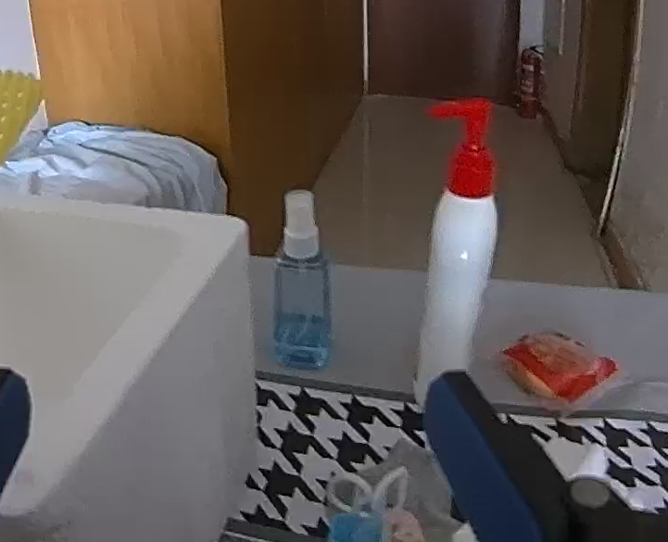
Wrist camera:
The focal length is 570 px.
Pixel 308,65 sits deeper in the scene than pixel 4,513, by 203 cm.
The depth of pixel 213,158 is 138 cm.
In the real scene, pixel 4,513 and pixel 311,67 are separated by 225 cm, point to point.
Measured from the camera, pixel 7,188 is 121 cm away.
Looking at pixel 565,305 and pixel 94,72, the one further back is pixel 94,72.
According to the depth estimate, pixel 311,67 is 219 cm from the camera.
